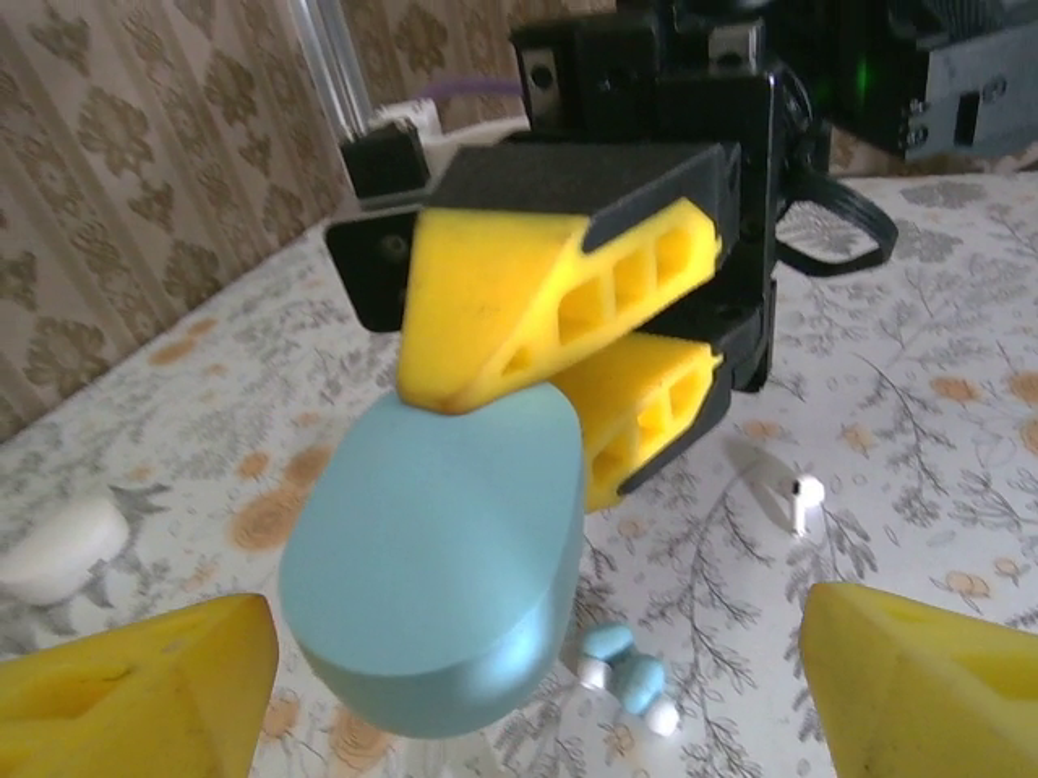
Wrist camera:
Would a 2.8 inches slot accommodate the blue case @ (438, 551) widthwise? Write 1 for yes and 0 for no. 1
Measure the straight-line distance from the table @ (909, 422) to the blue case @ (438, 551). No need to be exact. 12 inches.
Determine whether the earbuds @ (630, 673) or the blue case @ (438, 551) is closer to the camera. The blue case.
